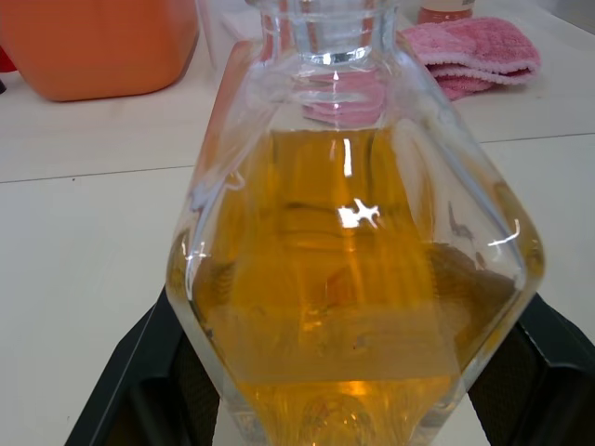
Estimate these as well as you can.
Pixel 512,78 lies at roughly 30.3 centimeters from the camera.
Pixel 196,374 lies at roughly 6.1 centimeters from the camera.
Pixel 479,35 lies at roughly 31.4 centimeters from the camera.
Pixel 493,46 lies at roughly 31.3 centimeters from the camera.
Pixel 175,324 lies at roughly 6.2 centimeters from the camera.
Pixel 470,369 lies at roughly 6.4 centimeters from the camera.
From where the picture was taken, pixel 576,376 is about 5.3 centimeters away.
